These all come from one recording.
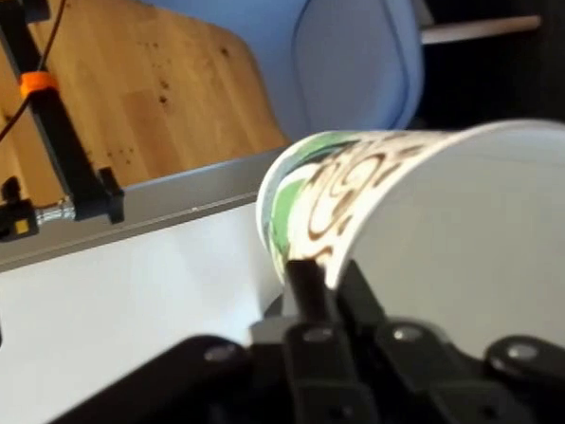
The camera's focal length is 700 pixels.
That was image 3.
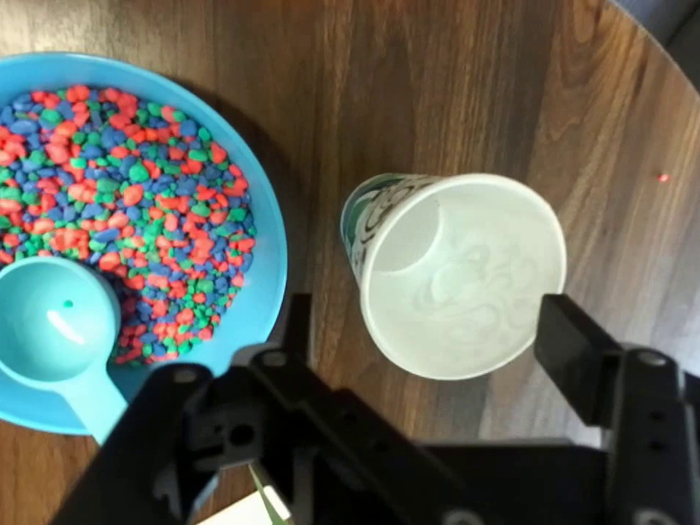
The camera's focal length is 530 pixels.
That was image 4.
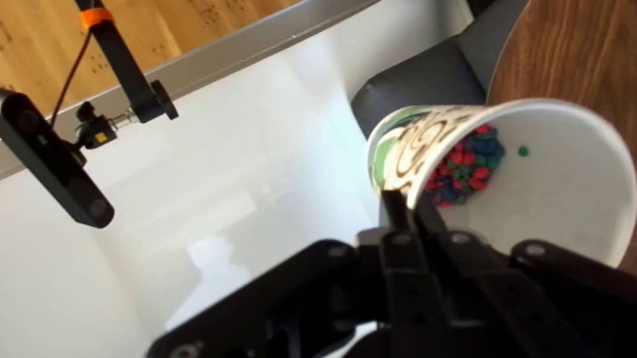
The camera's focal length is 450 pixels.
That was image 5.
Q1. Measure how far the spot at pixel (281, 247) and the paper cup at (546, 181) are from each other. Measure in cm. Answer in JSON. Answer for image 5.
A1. {"result_cm": 153.2}

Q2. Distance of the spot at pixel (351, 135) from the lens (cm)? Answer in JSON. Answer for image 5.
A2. {"result_cm": 174.8}

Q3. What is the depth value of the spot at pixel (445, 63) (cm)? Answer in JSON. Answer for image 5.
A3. {"result_cm": 155.8}

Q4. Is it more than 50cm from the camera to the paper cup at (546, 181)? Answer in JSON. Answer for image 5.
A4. {"result": false}

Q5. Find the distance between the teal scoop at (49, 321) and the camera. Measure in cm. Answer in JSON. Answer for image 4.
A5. {"result_cm": 25.8}

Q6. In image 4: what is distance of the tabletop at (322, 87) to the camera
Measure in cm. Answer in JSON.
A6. {"result_cm": 29.4}

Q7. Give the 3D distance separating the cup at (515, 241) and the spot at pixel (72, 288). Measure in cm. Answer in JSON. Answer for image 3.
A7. {"result_cm": 158.8}

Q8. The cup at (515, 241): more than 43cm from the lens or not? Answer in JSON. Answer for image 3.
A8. {"result": false}

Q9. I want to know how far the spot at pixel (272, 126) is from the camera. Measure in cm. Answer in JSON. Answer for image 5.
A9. {"result_cm": 170.1}

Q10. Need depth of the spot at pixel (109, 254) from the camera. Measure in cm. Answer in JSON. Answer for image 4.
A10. {"result_cm": 25.2}

